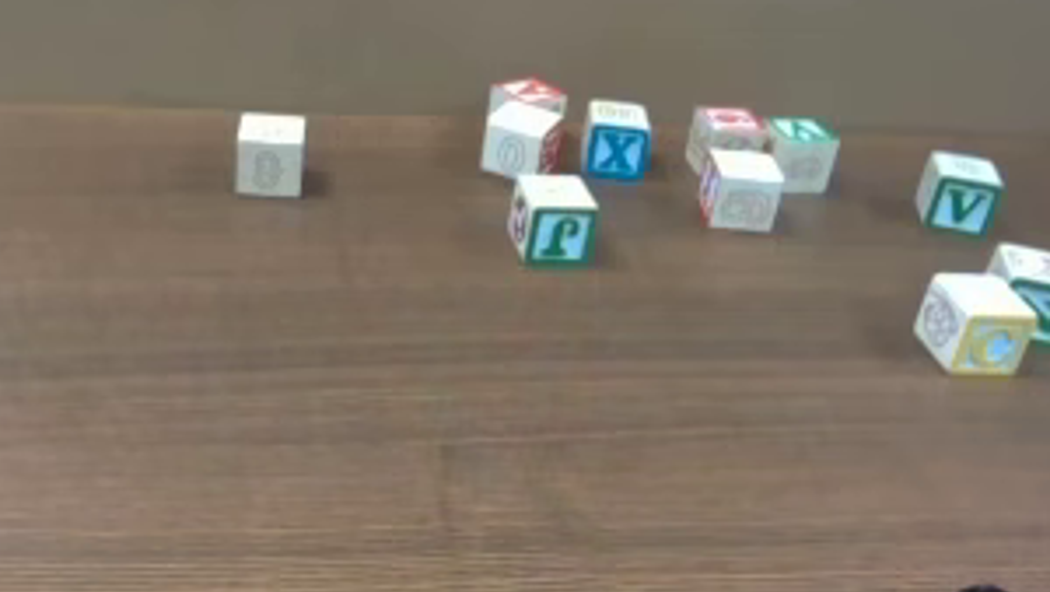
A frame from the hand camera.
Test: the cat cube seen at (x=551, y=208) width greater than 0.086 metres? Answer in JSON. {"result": false}
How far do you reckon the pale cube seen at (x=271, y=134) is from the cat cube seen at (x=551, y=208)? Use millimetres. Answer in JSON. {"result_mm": 134}
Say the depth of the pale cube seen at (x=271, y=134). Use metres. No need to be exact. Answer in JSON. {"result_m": 0.53}
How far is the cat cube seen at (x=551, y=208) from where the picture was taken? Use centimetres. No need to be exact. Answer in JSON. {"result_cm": 49}
